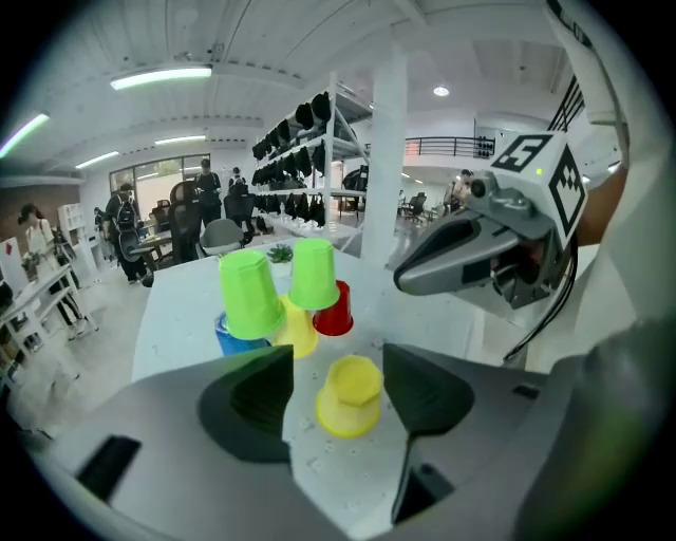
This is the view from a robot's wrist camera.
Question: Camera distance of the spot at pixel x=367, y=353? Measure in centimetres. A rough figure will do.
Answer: 23 centimetres

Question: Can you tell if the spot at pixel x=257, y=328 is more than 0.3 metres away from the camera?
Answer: No

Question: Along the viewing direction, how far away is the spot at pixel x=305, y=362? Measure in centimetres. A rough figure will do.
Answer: 20 centimetres

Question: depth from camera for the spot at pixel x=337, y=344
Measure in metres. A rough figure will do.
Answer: 0.24 metres

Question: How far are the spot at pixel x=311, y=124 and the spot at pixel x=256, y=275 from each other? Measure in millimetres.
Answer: 1575 millimetres

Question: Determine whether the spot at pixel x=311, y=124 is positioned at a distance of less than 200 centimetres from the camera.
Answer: Yes

